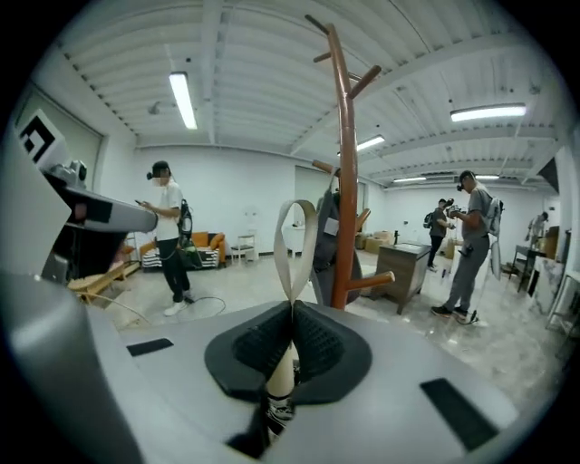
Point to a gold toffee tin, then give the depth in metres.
gold toffee tin not visible

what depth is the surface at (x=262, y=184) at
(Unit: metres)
about 3.95 meters

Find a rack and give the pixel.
(x=343, y=181)

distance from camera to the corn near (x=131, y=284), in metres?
not in view

